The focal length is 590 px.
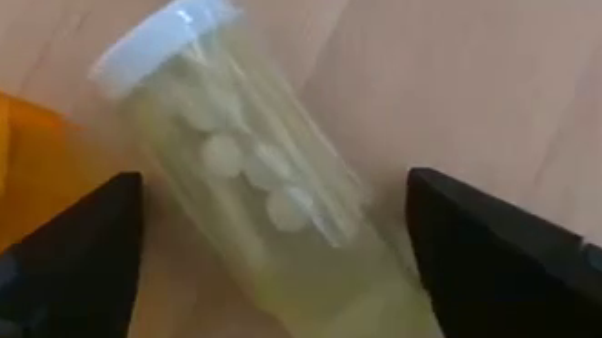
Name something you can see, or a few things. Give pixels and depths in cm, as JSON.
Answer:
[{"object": "pale yellow-green bottle", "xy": [253, 178], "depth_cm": 9.5}]

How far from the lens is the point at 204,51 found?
88 mm

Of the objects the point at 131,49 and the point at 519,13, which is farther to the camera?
the point at 519,13

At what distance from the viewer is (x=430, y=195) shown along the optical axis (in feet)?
0.33

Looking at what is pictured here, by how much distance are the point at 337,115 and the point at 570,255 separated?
1.78 inches

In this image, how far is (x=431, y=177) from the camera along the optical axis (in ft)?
0.34

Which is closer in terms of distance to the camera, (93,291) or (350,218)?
(93,291)

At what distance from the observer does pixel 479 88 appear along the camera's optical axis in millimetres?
113

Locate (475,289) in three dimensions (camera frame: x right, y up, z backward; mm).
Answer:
(24, -16, -87)

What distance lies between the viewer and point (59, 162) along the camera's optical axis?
0.10 meters

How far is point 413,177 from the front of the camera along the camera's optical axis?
10.7 centimetres

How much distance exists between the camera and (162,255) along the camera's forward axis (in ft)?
0.34

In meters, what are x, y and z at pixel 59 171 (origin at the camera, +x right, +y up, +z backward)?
(-0.042, -0.001, -0.098)

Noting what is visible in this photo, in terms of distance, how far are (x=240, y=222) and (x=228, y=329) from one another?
0.02 m

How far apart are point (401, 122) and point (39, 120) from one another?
64 mm

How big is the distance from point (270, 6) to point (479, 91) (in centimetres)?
4.2

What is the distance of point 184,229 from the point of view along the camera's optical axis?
0.346ft
